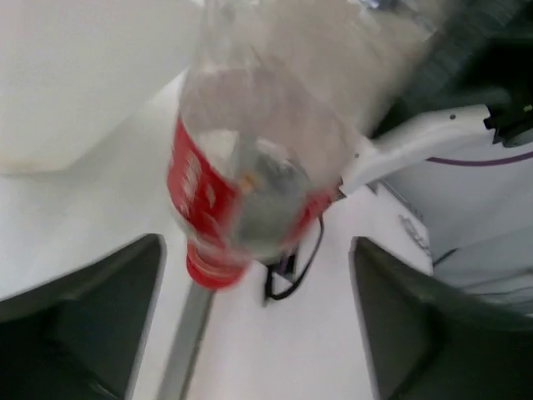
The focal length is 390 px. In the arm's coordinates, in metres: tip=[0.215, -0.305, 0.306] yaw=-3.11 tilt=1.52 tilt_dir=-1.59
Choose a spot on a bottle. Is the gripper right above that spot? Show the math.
Bottle: at (246, 187)
Spot straight below the gripper: (29, 363)
Offset right in the picture ≈ -0.010 m (measured in the arm's xy plane; from this camera angle, the point appears right of the landing spot)
Offset up in the picture ≈ 0.018 m
Picture right, in the arm's axes = (cos(yaw), sin(yaw)) = (cos(-3.11), sin(-3.11)) = (-1.000, -0.032)
Picture up, in the arm's axes = (-sin(yaw), cos(yaw)) = (0.032, -1.000)
Move = offset right · picture right + offset up · picture up = -0.010 · (-1.000, -0.032) + 0.018 · (0.032, -1.000) = (0.011, -0.018) m
Goal = tip + move = (0.215, -0.305) + (0.011, -0.018) = (0.226, -0.323) m
Length of the move = √(0.011² + (-0.018)²) = 0.021 m
Lined up (within 0.02 m)? 0.021 ≥ 0.02, so no
